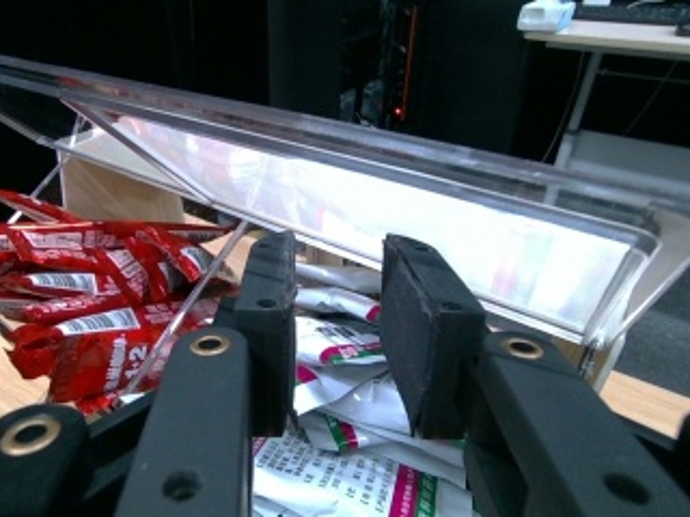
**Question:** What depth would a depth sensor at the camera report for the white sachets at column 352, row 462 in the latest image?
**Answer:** 0.5 ft

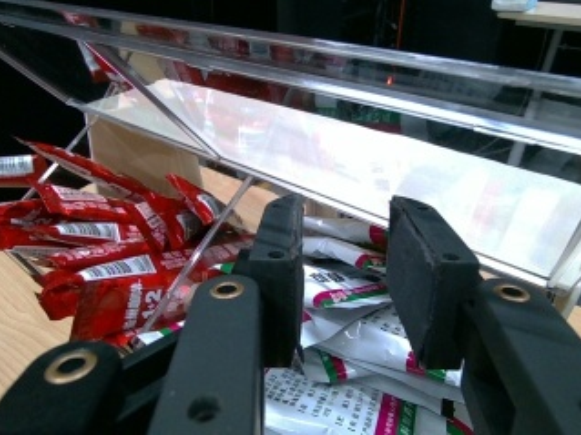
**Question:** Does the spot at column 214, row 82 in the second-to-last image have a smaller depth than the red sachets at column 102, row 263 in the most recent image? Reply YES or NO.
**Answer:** NO

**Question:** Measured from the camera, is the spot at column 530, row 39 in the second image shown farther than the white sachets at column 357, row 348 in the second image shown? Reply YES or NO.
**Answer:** YES

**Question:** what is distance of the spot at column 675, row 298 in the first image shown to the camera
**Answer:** 5.1 ft

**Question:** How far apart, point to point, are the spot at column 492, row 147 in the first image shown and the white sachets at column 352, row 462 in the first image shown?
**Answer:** 5.2 ft

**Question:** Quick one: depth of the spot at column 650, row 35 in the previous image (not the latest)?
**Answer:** 3.7 ft

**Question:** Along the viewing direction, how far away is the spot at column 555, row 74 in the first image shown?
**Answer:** 5.3 ft

